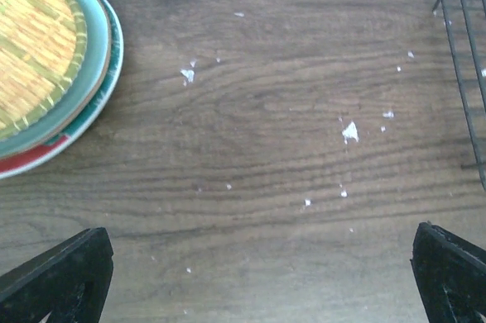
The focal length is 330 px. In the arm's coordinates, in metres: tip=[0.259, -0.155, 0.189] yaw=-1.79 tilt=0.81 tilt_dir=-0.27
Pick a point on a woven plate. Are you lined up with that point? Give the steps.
Woven plate: at (38, 21)
Going straight down, the gripper lands at: (250, 252)
Gap right in the image: about -0.190 m
Gap up in the image: about 0.192 m
Image right, in the arm's axes = (cos(yaw), sin(yaw)) = (cos(-1.79), sin(-1.79)) = (-0.217, -0.976)
Image up, in the arm's axes = (-sin(yaw), cos(yaw)) = (0.976, -0.217)
Move = gap right * image right + gap up * image up = -0.190 * (-0.217, -0.976) + 0.192 * (0.976, -0.217) = (0.229, 0.144) m
Goal = tip + move = (0.259, -0.155) + (0.229, 0.144) = (0.488, -0.011) m
Length of the move = sqrt(0.229^2 + 0.144^2) = 0.271 m
Lined up (within 0.02 m)? 0.271 >= 0.02, so no
